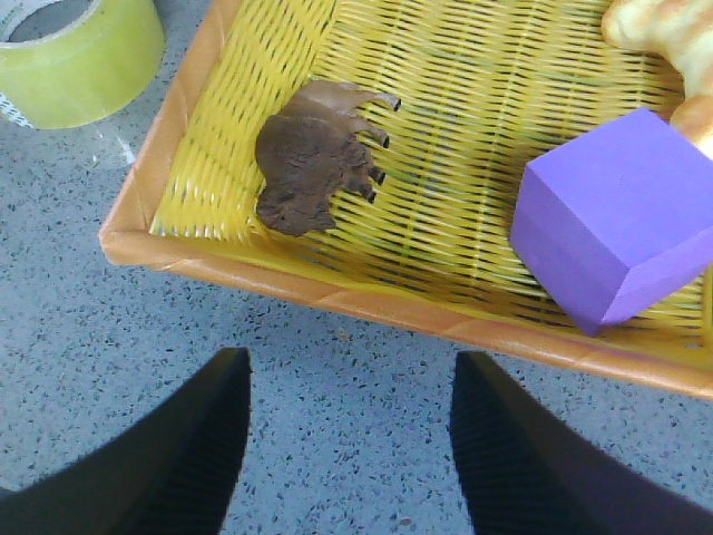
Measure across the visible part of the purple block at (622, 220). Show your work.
True span ≈ 7.7 cm
Endpoints: (574, 139), (666, 295)
Span in pixels = √((666 − 574)² + (295 − 139)²) = 181 px
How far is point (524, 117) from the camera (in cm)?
30.1
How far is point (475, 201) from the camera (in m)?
0.28
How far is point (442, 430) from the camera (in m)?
0.24
